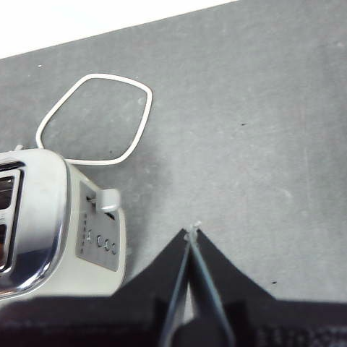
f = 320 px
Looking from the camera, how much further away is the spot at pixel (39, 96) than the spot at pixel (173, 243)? 21.2 inches.
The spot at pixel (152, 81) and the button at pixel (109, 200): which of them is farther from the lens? The spot at pixel (152, 81).
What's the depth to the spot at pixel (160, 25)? 25.9 inches.
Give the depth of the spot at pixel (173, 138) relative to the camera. 21.3 inches.
